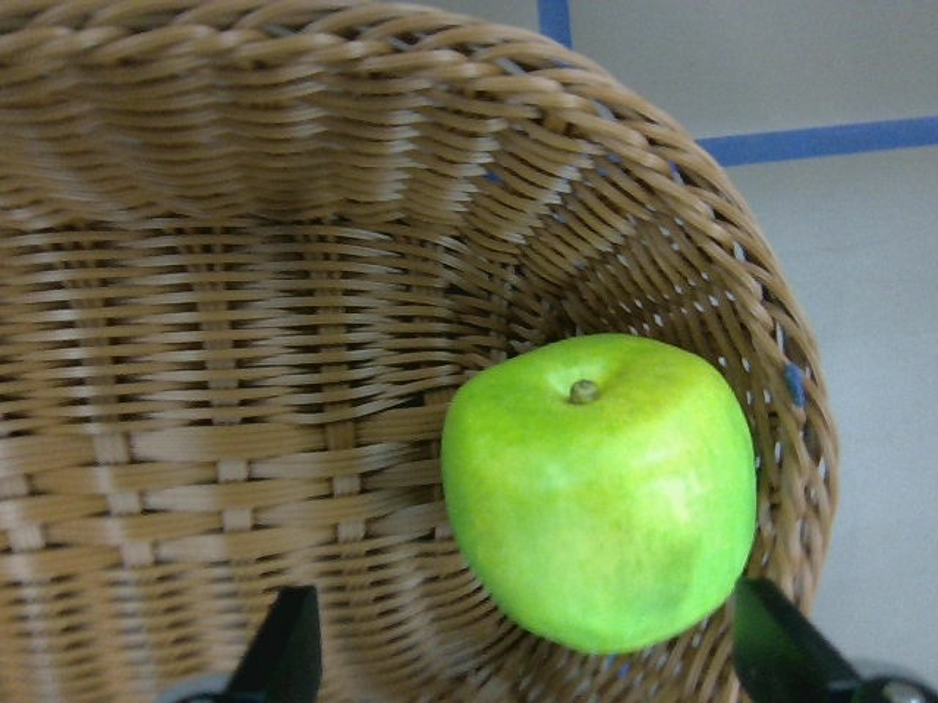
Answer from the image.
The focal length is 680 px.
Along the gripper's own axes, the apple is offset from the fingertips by 1.7 cm right, 2.8 cm up and 0.6 cm back.
